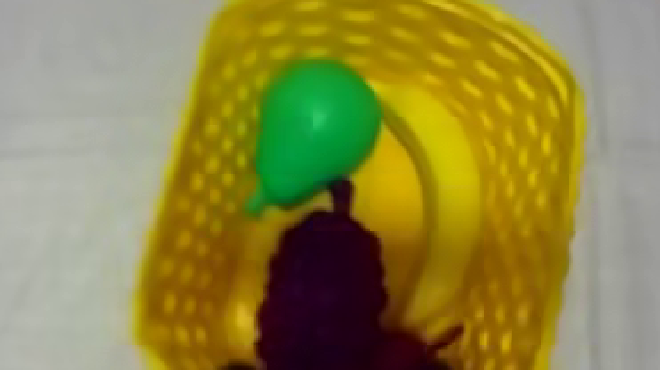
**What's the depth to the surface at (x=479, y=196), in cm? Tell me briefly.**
The surface at (x=479, y=196) appears at a camera distance of 36.0 cm.

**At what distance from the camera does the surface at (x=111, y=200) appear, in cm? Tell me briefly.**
The distance between the lens and the surface at (x=111, y=200) is 38.9 cm.

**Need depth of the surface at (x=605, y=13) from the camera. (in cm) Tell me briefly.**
The surface at (x=605, y=13) lies at roughly 41.9 cm from the camera.

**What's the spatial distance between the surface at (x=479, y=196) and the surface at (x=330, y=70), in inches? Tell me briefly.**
The straight-line distance between the surface at (x=479, y=196) and the surface at (x=330, y=70) is 4.0 in.

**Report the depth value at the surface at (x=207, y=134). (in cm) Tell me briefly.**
Relative to the camera, the surface at (x=207, y=134) sits at a depth of 31.0 cm.

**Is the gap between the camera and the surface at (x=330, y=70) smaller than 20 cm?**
no

